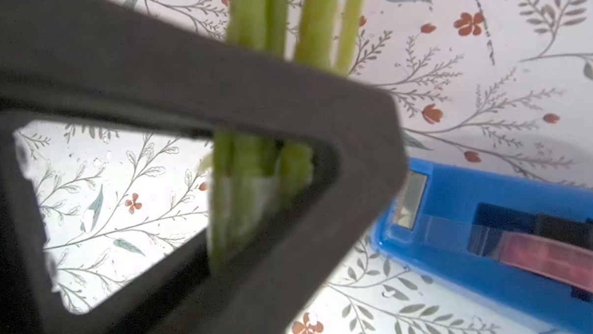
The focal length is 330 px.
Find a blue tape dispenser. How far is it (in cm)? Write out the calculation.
Position in the image: (589, 264)
Edges: (539, 331), (576, 188)
Span in pixels = sqrt((576 - 539)^2 + (331 - 188)^2) = 148 px
True span ≈ 5.7 cm
Distance = focal length * true span / span in pixels = 330 * 5.7 / 148 = 12.7 cm
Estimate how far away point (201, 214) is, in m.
0.23
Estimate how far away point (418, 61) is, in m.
0.21
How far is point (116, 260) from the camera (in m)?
0.24
